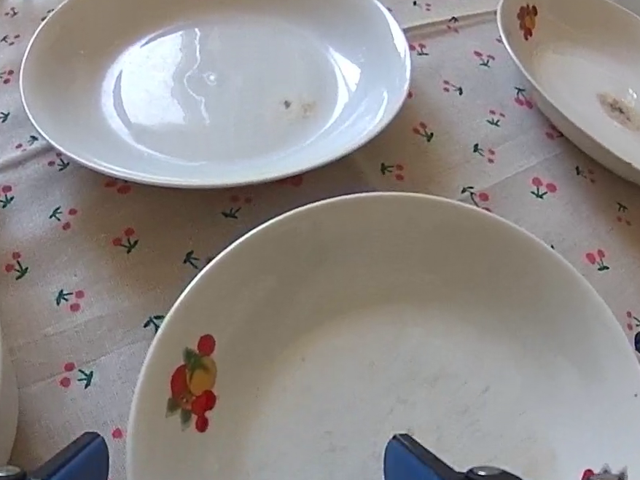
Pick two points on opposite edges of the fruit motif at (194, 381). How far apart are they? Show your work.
Physical size: about 3.0 cm
Edge pixels: (188, 426), (201, 335)
Size in the image = sqrt((201 - 188)^2 + (426 - 335)^2) = 92 px
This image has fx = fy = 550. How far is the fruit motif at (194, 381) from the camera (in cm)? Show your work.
Distance from the camera = focal length * physical size / size in the image = 550 * 3.0 / 92 = 17.9 cm
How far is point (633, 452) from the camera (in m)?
0.155
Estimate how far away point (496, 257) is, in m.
0.190
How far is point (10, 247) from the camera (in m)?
0.219
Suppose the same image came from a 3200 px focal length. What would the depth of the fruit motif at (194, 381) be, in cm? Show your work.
Distance from the camera = focal length * physical size / size in the image = 3200 * 3.0 / 92 = 104.3 cm
